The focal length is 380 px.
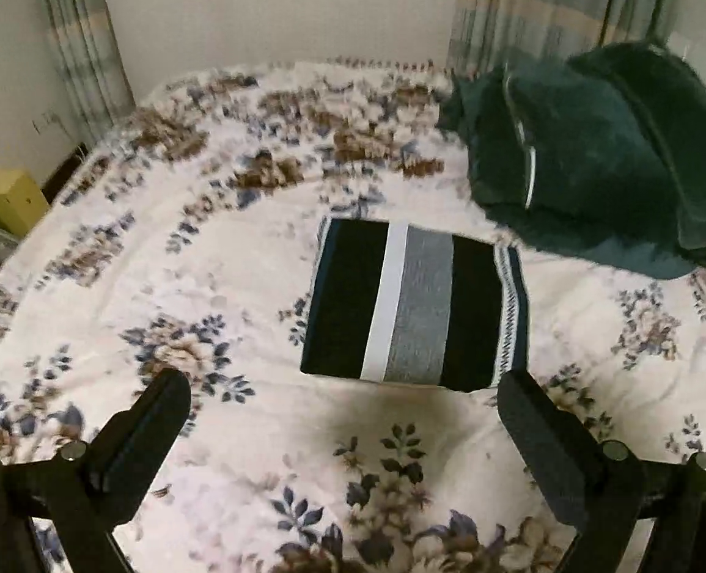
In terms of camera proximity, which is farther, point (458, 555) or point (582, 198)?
point (582, 198)

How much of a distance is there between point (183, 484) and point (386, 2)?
1.592 metres

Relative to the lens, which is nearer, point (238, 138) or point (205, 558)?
point (205, 558)

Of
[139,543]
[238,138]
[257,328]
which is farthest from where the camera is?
[238,138]

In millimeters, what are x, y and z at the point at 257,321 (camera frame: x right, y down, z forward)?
(-160, 60, 614)

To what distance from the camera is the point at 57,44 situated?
1116mm

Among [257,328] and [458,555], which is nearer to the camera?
[458,555]

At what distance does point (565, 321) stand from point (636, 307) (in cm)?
20.7

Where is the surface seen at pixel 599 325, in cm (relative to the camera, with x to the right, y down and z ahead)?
(47.5, 8.5, 60.7)

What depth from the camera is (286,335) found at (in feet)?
1.984

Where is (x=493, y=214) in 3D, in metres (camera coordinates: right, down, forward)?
(0.295, -0.146, 0.734)

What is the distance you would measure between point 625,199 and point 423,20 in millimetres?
1066

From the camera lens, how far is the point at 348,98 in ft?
3.256

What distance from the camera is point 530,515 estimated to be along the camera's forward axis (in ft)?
1.411

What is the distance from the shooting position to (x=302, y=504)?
1.452 ft

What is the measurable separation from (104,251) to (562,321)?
3.057ft

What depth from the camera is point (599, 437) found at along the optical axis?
49.1 cm

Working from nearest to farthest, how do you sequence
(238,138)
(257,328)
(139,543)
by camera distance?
(139,543)
(257,328)
(238,138)

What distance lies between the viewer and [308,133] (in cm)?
89.7

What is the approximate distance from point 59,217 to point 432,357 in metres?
0.943

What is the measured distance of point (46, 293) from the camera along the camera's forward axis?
0.603m

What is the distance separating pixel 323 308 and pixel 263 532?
0.327m

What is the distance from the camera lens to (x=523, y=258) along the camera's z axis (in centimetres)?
68.9
